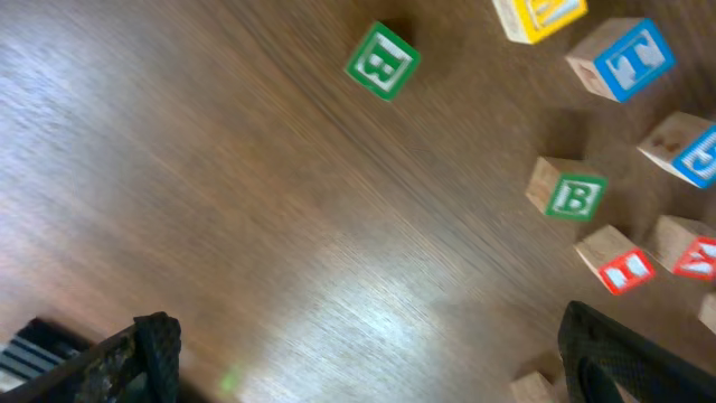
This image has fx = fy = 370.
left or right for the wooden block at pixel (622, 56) right
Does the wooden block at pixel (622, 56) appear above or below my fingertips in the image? above
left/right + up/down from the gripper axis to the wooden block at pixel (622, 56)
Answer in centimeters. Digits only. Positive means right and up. [13.6, 5.8]
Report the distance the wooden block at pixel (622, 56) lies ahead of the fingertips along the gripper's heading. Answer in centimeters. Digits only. 12.8
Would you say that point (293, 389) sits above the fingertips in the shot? no
